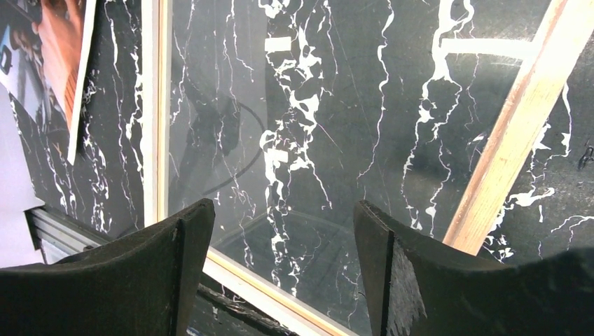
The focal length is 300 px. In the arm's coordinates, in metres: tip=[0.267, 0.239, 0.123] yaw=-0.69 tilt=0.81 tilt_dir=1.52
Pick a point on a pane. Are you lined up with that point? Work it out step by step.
Pane: pixel (328, 115)
Going straight down, the gripper lands at: (359, 163)
Error right in the picture ≈ -0.026 m
Error up in the picture ≈ 0.036 m
Picture right, in the arm's axes = (cos(yaw), sin(yaw)) = (cos(-0.69), sin(-0.69)) = (0.771, -0.637)
Picture up, in the arm's axes = (-sin(yaw), cos(yaw)) = (0.637, 0.771)
Move = error right × picture right + error up × picture up = -0.026 × (0.771, -0.637) + 0.036 × (0.637, 0.771) = (0.003, 0.044) m
New position = tip + move = (0.267, 0.239) + (0.003, 0.044) = (0.270, 0.283) m
Distance to move = √(0.003² + 0.044²) = 0.044 m
Lined up (within 0.02 m)? 0.044 ≥ 0.02, so no
